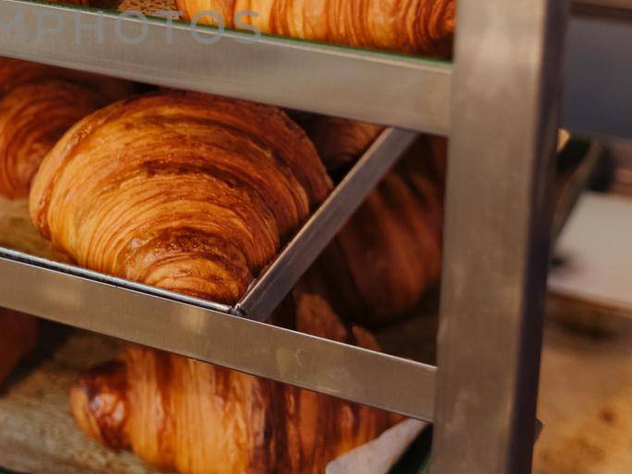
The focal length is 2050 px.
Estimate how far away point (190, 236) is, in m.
0.794
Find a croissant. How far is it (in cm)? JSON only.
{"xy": [226, 417], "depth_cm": 84.7}
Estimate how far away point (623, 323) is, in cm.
107.2
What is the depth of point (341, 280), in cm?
92.5
